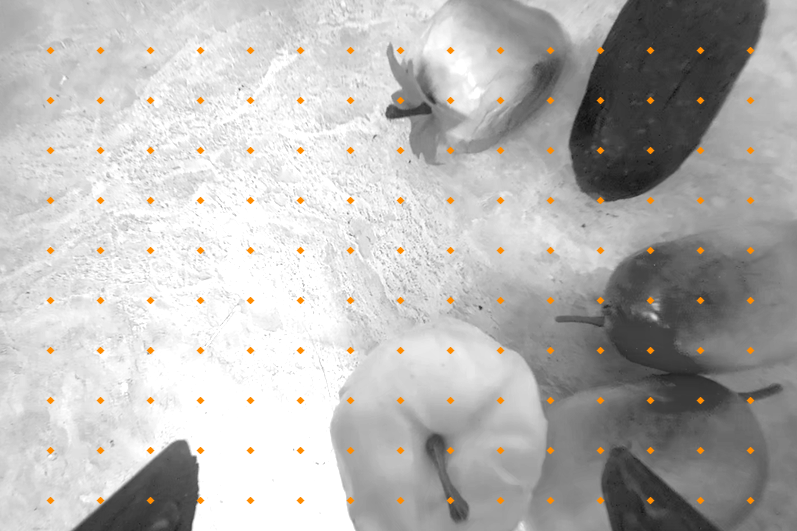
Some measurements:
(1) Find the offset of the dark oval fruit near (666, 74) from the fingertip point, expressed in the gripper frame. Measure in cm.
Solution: Right by 9.2 centimeters; up by 7.8 centimeters; forward by 8.4 centimeters
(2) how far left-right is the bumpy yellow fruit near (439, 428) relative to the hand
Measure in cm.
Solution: Right by 0.8 centimeters
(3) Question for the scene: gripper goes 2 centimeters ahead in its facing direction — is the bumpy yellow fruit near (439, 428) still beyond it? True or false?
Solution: False
